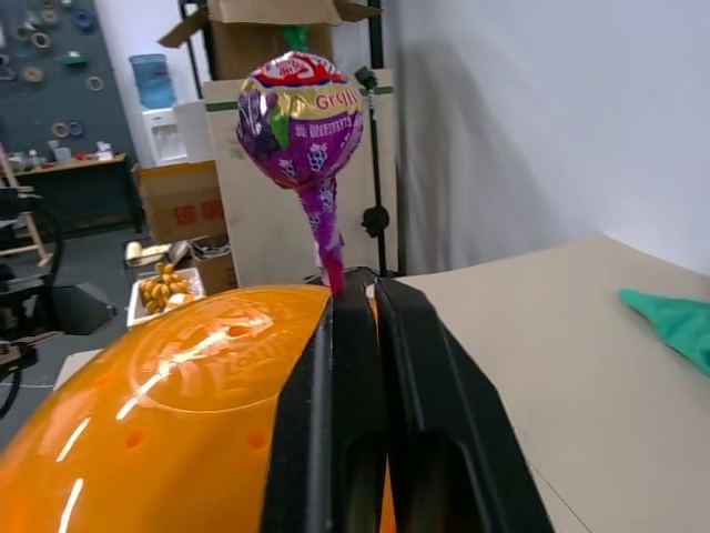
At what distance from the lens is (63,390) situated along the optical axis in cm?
14.6

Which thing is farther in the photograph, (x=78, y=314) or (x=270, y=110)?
(x=78, y=314)

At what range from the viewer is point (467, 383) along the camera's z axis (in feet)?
0.213

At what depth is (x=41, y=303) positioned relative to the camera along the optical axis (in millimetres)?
266

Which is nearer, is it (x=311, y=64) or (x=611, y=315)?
(x=311, y=64)

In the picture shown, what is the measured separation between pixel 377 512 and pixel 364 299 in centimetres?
3.7

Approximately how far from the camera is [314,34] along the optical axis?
869 millimetres

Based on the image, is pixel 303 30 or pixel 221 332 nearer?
pixel 221 332

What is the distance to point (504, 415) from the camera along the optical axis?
6.3cm

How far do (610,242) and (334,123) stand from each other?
71.4 centimetres

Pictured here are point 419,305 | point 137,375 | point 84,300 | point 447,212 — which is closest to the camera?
point 419,305

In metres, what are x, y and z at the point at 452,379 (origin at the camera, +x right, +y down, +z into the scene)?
(0.015, 0.017, 0.065)

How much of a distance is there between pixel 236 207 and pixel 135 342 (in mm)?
812

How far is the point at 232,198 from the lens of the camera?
36.57 inches

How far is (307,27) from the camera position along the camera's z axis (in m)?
0.846

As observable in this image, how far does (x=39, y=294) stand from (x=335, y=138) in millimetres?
254

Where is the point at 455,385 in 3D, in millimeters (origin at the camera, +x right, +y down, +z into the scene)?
(15, 18, 64)

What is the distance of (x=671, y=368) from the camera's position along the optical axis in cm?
41.4

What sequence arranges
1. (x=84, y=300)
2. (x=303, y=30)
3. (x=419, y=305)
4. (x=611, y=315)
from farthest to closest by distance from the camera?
1. (x=303, y=30)
2. (x=611, y=315)
3. (x=84, y=300)
4. (x=419, y=305)

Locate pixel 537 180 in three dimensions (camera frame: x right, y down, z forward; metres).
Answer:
(0.366, -0.165, 0.855)

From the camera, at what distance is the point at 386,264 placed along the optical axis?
1.117 m

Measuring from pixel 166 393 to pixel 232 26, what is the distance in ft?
2.921
